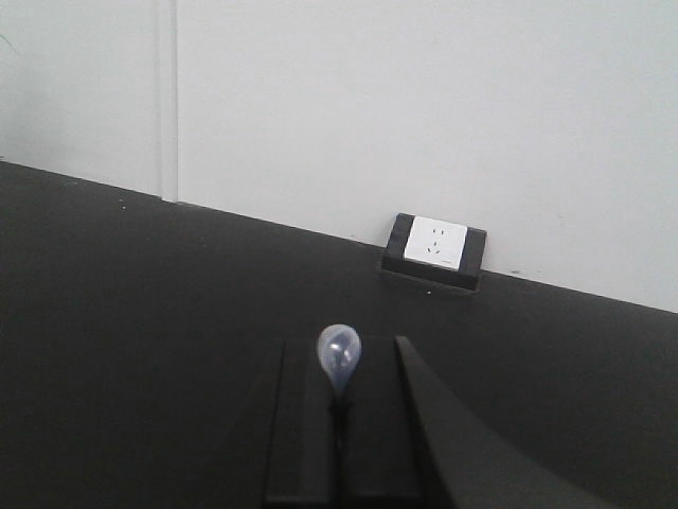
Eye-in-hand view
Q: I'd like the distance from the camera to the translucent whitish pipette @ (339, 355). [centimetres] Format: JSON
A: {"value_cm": 10.5}
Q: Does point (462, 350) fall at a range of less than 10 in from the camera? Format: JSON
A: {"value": false}
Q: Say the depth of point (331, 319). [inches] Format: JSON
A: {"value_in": 26.0}
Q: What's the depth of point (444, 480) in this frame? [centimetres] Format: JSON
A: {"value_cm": 6.9}
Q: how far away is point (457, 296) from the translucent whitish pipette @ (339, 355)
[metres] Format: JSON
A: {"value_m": 0.689}
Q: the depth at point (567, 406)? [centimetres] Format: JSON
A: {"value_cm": 56.0}
